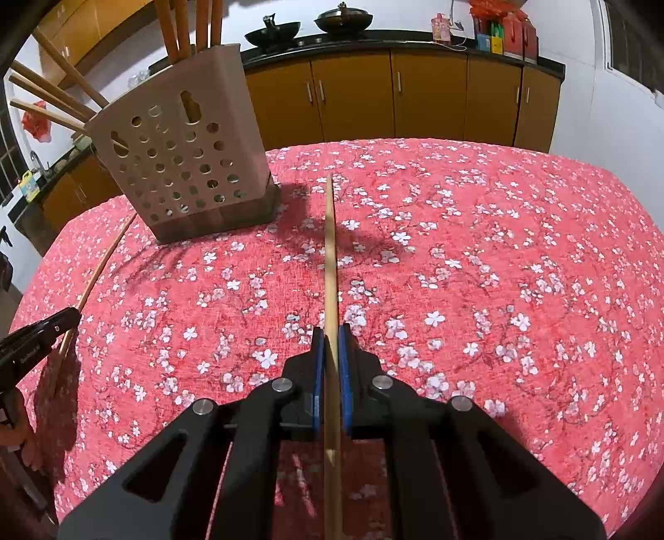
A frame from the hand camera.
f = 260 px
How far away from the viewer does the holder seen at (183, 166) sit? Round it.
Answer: It's 0.15 metres away.
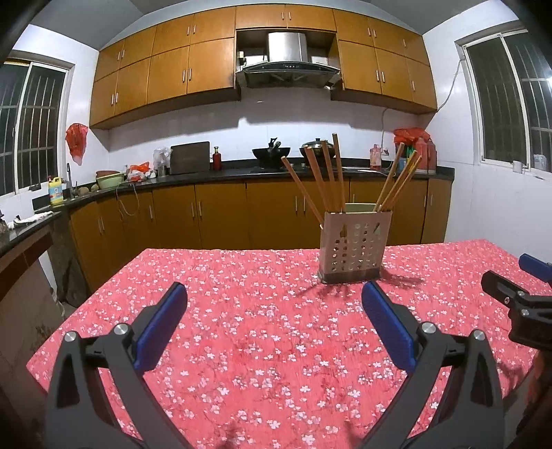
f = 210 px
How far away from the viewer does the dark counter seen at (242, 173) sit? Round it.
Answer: It's 1.52 metres away.
